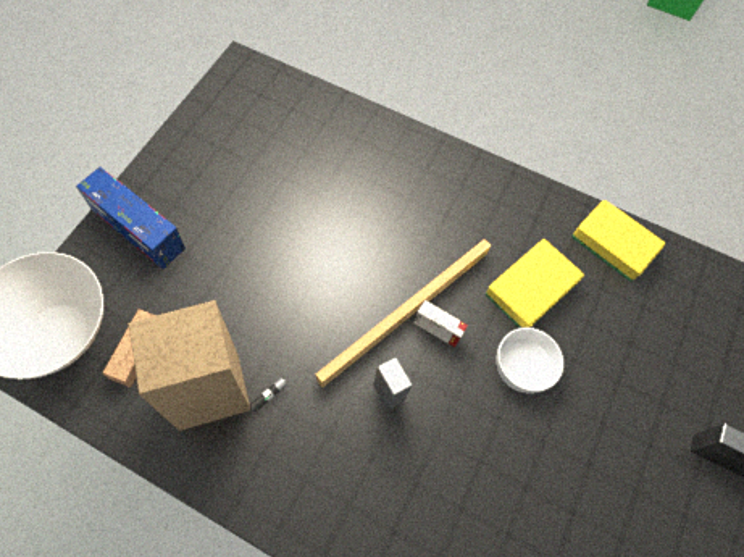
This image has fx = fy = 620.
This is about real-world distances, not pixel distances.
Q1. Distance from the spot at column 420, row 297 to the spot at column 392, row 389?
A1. 133mm

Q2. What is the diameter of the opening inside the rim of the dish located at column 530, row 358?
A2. 67mm

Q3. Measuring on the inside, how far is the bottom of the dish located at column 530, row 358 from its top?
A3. 24mm

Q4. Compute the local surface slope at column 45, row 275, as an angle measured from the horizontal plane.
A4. 59°

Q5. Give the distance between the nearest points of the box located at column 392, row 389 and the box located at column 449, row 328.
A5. 69mm

